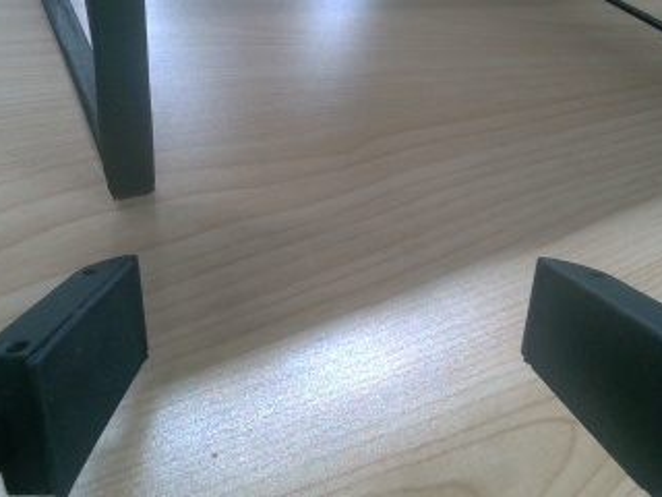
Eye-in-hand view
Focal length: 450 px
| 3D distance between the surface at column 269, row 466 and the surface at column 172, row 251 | 6.9 centimetres |
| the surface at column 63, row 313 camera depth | 6.6 centimetres |
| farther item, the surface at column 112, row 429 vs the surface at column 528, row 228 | the surface at column 528, row 228 |
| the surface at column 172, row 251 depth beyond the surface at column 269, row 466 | 3.2 centimetres |
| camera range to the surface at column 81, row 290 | 7.4 centimetres |
